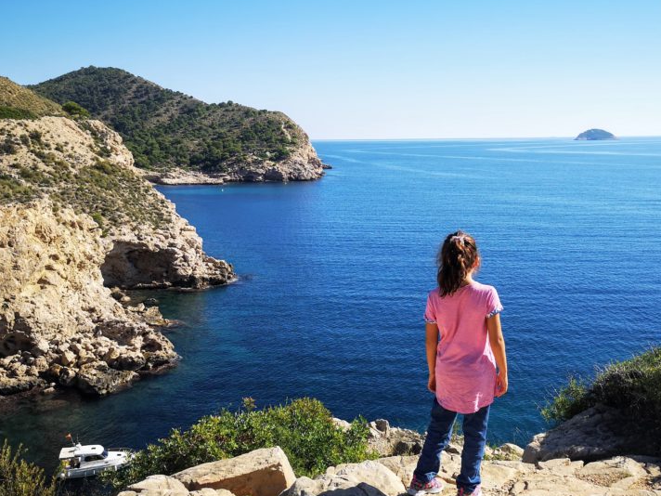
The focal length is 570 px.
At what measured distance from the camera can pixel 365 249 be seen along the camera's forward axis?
6282 cm

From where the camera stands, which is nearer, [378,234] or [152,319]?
[152,319]

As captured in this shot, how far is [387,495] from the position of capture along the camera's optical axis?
21.8 feet

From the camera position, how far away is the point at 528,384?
29.1 meters

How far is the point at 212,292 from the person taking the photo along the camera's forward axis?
50682mm

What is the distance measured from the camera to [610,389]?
32.4 ft

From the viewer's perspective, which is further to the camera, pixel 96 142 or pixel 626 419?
pixel 96 142

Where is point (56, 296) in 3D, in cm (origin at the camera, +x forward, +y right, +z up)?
(3370, -1554, -282)

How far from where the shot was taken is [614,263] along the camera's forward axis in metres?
50.1

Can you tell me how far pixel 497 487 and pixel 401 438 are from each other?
15.1 metres

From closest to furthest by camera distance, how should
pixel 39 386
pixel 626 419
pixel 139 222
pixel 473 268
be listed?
pixel 473 268 < pixel 626 419 < pixel 39 386 < pixel 139 222

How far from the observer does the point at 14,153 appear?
41.7m

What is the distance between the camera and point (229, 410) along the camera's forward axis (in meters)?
28.4

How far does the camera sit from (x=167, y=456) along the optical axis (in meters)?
13.2

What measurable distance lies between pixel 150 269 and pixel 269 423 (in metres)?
39.8

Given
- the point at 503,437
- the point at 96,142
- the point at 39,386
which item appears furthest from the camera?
the point at 96,142

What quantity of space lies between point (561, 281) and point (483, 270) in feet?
20.9

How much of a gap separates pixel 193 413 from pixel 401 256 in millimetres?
33030

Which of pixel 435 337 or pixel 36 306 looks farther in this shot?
pixel 36 306

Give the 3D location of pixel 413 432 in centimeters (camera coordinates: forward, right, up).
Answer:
(2291, 340, -753)

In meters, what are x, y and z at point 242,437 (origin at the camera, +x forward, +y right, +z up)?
(13.58, -2.06, -4.48)

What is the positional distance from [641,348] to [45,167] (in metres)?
41.9

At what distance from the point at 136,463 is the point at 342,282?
37.3 metres
